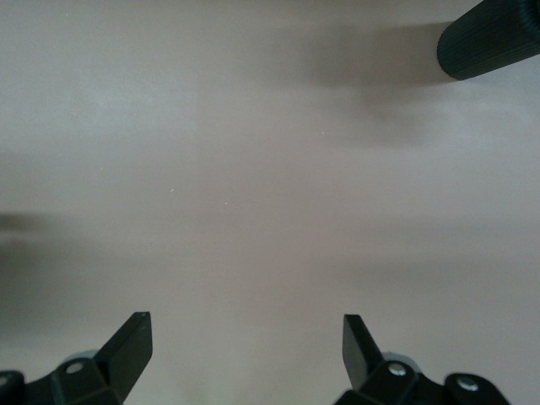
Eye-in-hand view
(1) Tell me if the black ribbed cylinder @ column 498, row 34 is further right than the fingers.
(1) Yes
(2) No
Solution: (1) Yes
(2) what's the forward distance to the black ribbed cylinder @ column 498, row 34 from the fingertips along the gripper's axis
(1) 410 mm
(2) 249 mm
Solution: (2) 249 mm
(3) Up or down in the image to point at the black ribbed cylinder @ column 498, row 34?
(1) down
(2) up
Solution: (2) up
